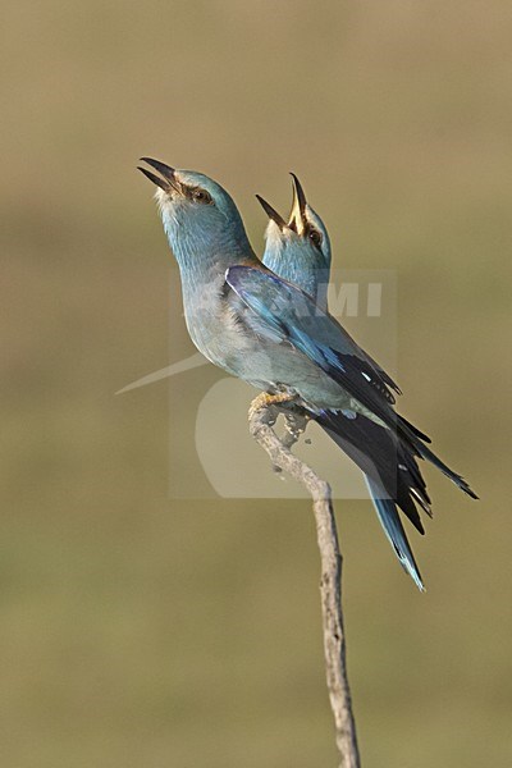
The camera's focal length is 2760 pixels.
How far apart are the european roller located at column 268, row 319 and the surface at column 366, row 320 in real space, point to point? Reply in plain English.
Measured in 3D, the distance from the european roller located at column 268, row 319 to the surface at column 366, row 320 is 0.12 m.
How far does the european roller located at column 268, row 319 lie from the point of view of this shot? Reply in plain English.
The camera is separated from the european roller located at column 268, row 319 by 1.74 m.
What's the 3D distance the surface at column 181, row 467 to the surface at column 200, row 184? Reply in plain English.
Going straight from the surface at column 181, row 467 to the surface at column 200, row 184 covers 0.19 m.
